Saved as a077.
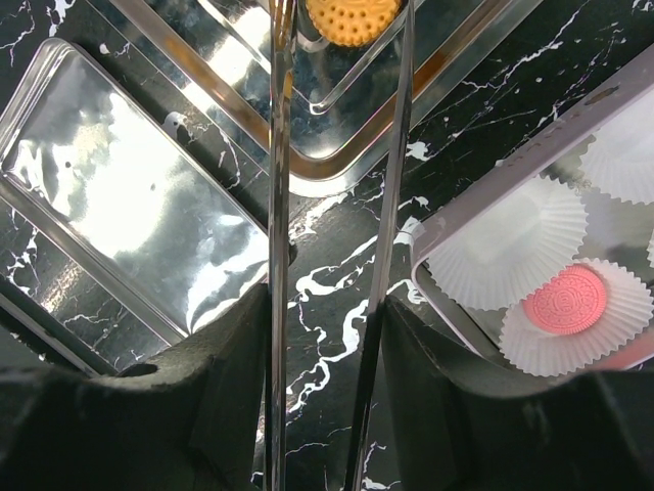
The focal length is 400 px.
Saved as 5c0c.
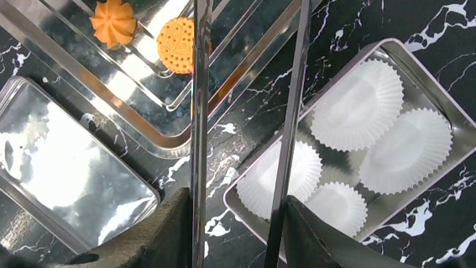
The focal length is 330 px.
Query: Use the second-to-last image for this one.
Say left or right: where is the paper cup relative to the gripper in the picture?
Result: Right.
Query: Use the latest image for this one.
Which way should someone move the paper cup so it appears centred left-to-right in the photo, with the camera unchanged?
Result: Left.
